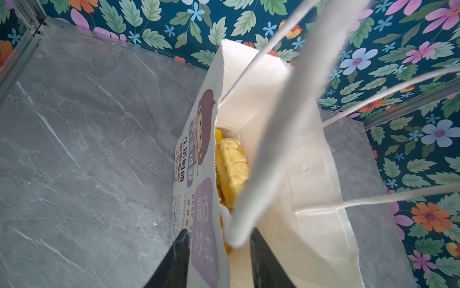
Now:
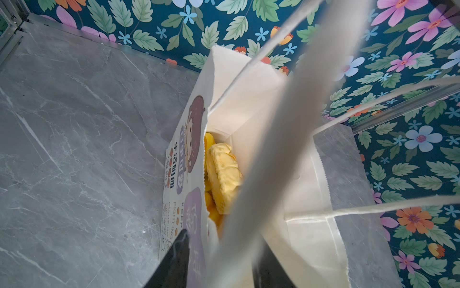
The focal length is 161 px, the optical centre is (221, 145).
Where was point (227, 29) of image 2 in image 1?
[235, 24]
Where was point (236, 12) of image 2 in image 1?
[243, 7]
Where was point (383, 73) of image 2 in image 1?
[398, 65]
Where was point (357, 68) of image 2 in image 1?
[370, 60]
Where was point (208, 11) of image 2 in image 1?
[215, 8]
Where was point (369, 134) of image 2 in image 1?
[383, 130]
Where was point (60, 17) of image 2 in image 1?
[74, 19]
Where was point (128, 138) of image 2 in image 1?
[139, 134]
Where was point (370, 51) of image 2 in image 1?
[383, 43]
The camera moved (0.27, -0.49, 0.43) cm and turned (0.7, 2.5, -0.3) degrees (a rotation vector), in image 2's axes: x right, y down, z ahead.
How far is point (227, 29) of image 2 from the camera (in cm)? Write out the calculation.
In image 1: (235, 24)
Lens distortion: small, but non-square pixels can throw off triangulation
Estimated depth: about 40.7 cm
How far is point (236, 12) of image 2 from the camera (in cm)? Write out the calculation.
In image 1: (243, 7)
Lens distortion: small, but non-square pixels can throw off triangulation
Estimated depth: about 37.4 cm
